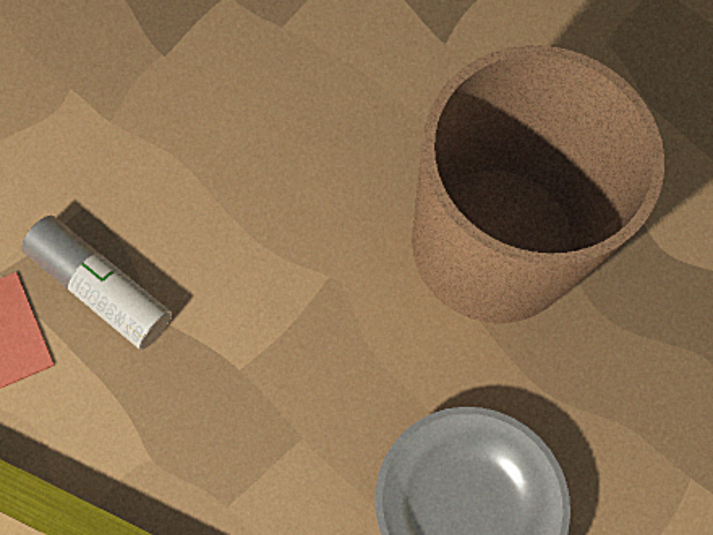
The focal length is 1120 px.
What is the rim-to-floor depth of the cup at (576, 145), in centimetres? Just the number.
8.9
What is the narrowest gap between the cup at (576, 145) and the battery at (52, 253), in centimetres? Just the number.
11.0
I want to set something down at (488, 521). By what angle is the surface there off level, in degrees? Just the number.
0
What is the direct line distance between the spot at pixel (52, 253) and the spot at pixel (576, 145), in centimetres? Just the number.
22.7
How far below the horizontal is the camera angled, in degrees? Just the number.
70
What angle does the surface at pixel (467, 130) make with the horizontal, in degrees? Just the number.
86
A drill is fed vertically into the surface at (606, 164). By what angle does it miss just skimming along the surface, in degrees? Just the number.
4
